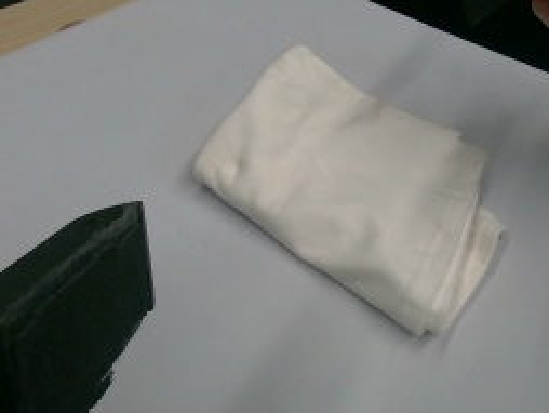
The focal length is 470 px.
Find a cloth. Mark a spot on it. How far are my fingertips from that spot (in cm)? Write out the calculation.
Where the fingertips would meet: pixel (377, 219), depth ≈ 11.4 cm
Cloth: pixel (344, 174), depth ≈ 31.5 cm
Ahead = object depth − fingertip depth = 31.5 − 11.4 = 20.1 cm
Right of the fingertips ≈ -0.5 cm
Down from the fingertips ≈ -1.7 cm
Total distance = √(ahead² + right² + down²) = √(20.1² + (-0.5)² + (-1.7)²) = 20.2 cm
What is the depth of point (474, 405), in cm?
24.9
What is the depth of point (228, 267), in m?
0.279
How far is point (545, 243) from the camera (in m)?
0.340
